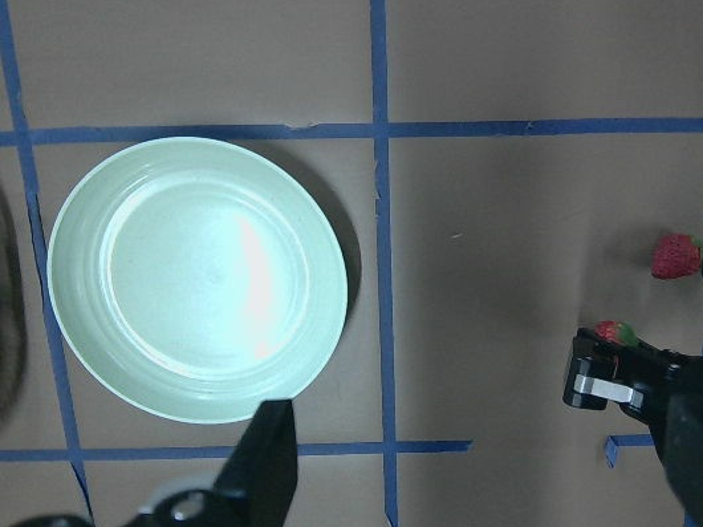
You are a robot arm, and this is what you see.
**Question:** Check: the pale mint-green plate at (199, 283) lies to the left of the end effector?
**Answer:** Yes.

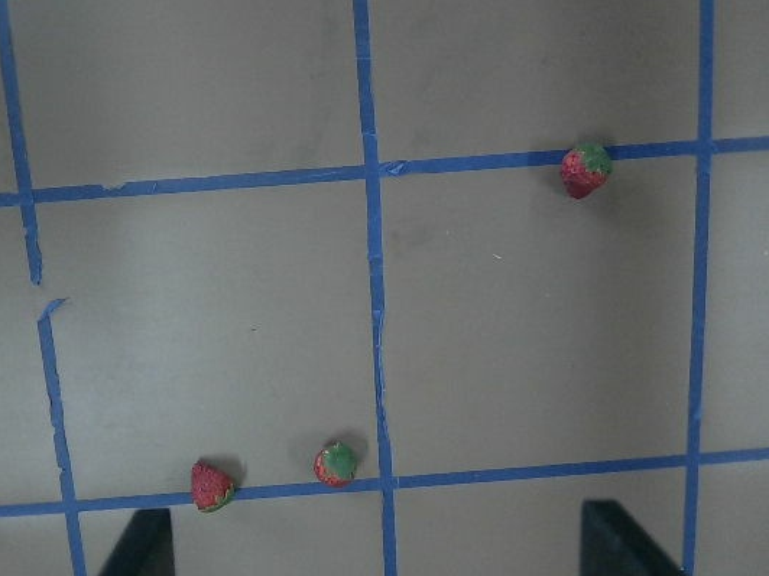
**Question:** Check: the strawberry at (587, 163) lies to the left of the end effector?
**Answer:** No.

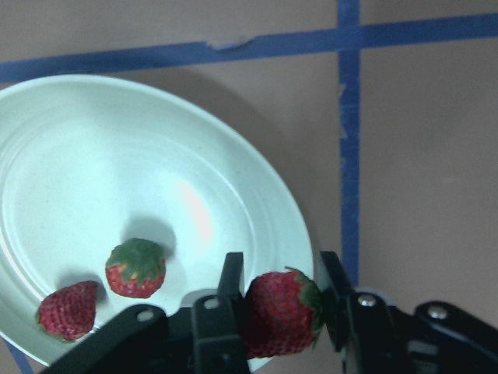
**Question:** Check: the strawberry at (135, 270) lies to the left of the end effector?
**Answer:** Yes.

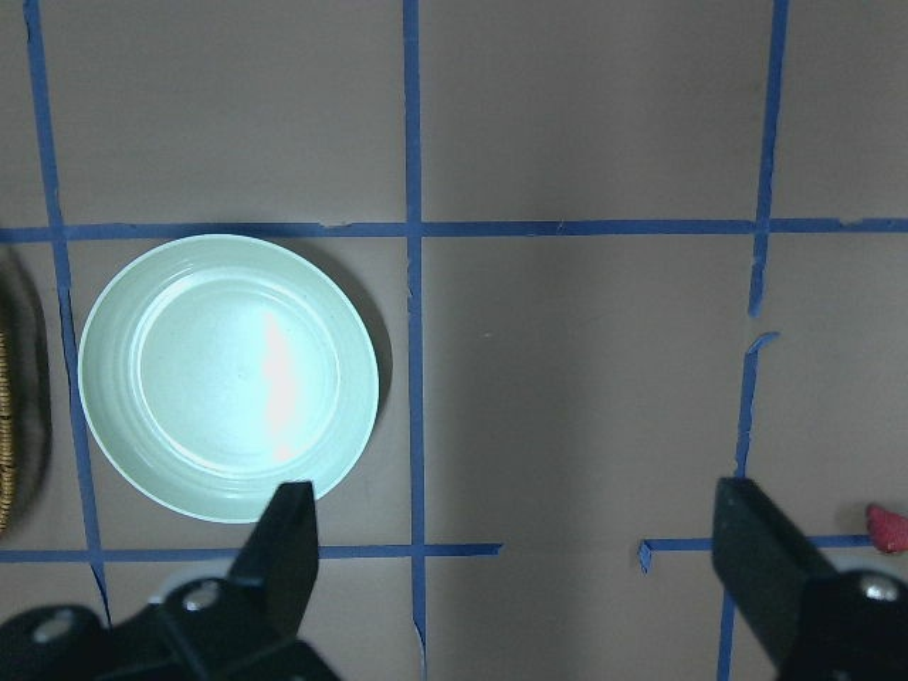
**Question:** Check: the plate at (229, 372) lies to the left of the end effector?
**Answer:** Yes.

